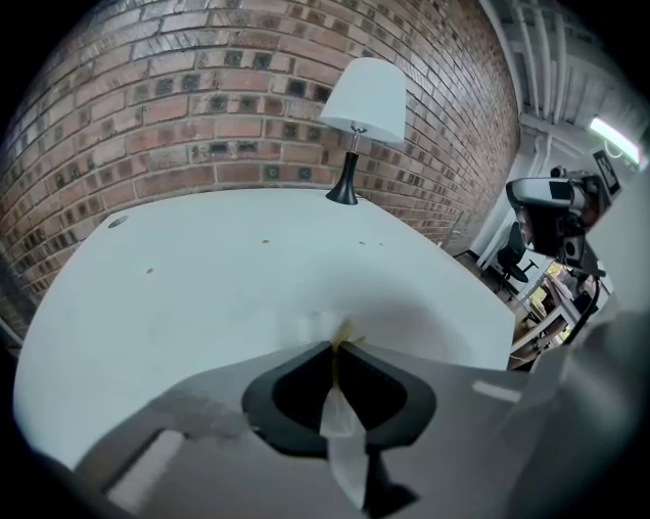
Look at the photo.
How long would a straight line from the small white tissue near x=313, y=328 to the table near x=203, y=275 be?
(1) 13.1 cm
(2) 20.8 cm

(1)

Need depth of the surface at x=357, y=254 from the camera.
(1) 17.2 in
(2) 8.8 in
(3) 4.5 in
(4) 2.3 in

(2)

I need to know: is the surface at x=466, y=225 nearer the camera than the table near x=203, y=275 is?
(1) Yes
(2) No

(2)

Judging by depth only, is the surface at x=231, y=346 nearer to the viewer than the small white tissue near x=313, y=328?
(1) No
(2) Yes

(2)

